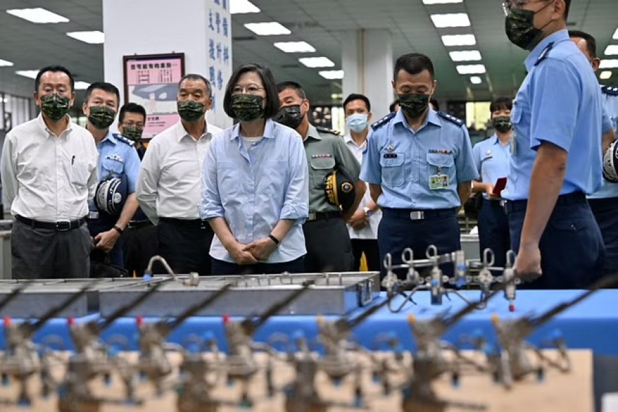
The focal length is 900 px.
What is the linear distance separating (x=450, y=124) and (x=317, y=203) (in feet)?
3.31

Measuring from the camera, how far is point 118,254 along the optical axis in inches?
212

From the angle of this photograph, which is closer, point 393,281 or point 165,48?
point 393,281

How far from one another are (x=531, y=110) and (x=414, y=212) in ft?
3.79

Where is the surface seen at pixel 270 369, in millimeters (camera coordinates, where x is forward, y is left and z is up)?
(1542, 65, -279)

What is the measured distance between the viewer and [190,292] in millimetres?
2520

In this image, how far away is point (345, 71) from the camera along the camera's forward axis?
1406 centimetres

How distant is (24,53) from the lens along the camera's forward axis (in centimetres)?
1513

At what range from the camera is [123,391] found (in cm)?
154

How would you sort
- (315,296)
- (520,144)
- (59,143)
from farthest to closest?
(59,143), (520,144), (315,296)

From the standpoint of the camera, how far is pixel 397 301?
2.73m

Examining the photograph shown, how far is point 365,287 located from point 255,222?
101 centimetres

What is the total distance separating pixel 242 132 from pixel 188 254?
3.12ft

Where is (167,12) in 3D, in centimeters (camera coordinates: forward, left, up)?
(645, 101, 139)

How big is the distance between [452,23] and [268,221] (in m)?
10.2

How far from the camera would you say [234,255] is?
3584mm

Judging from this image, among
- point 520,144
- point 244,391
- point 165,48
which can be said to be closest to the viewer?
point 244,391

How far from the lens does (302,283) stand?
2.68 m

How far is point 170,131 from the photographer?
15.4ft

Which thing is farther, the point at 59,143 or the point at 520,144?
the point at 59,143

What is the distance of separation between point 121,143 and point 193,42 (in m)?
1.30

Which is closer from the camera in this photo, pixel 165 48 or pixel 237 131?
pixel 237 131

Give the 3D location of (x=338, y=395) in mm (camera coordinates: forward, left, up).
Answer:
(1490, -48, -314)
